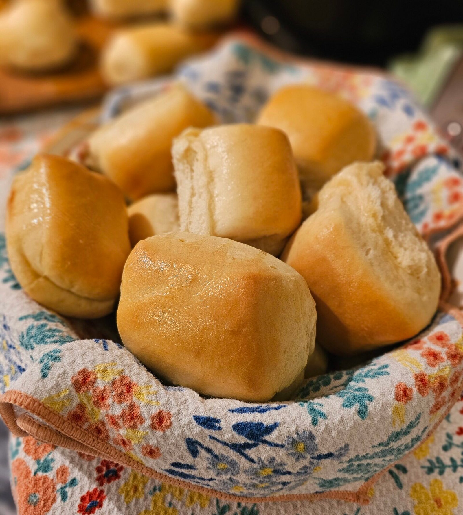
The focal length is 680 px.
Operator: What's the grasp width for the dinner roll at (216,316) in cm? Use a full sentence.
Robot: Edge to edge, the dinner roll at (216,316) spans 7.3 cm.
